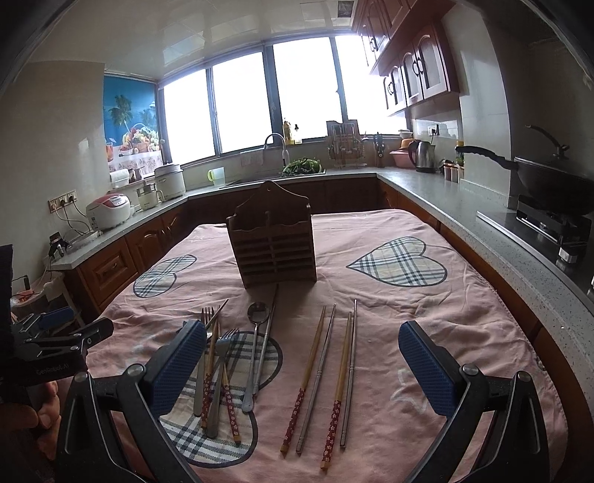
<question>If the rice cooker had to be moved to sit on the centre marker, should it go left or right?</question>
<answer>right</answer>
<question>If a hook dragged the rice cooker horizontally until it lined up with the picture's centre, would it move left or right?</question>
<answer>right</answer>
